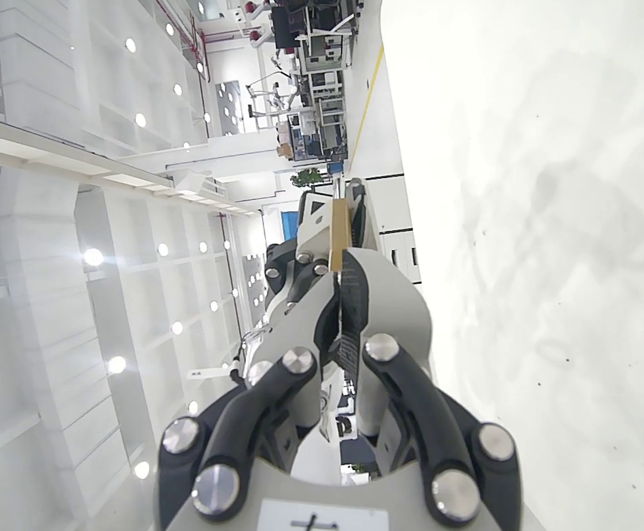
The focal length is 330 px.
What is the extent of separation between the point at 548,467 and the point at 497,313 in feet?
0.421

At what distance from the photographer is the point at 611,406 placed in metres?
0.169

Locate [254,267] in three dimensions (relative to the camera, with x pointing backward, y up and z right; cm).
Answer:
(-645.4, 0.1, -128.0)

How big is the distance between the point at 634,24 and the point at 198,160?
5602mm

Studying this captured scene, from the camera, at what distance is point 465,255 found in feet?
1.092

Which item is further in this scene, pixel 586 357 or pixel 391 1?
pixel 391 1

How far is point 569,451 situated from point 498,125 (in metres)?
0.237

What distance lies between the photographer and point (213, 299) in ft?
19.071

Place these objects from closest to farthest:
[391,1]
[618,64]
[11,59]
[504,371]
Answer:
1. [618,64]
2. [504,371]
3. [391,1]
4. [11,59]

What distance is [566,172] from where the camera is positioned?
0.175 meters

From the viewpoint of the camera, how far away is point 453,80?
0.286m

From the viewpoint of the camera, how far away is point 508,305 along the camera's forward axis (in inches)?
10.43

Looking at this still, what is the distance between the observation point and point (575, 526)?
21.7cm

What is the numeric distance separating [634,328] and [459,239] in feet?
0.659

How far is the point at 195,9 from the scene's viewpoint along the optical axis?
5.739 metres

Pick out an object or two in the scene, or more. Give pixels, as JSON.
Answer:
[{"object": "thin metal key", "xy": [335, 282]}]

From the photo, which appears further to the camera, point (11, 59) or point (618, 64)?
point (11, 59)

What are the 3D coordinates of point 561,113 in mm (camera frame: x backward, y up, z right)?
(-169, 83, 131)
